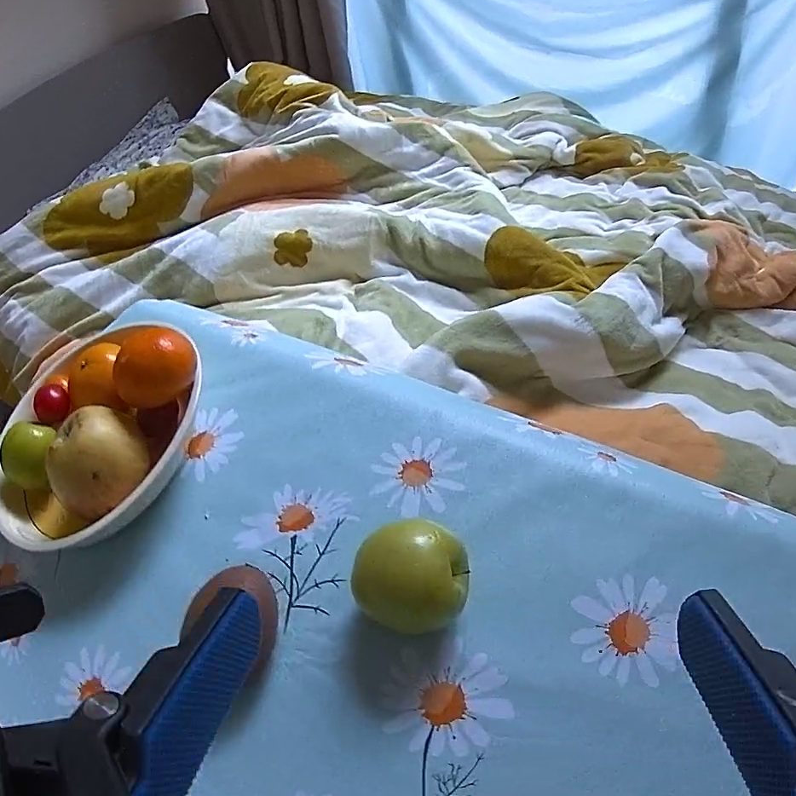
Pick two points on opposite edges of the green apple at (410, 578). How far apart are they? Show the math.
True size: about 5.4 cm
Edges: (401, 633), (420, 518)
Apparent size = sqrt((420 - 401)^2 + (633 - 518)^2) = 117 px
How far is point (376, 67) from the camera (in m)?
1.27
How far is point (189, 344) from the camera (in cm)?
29.6
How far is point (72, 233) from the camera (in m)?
0.73
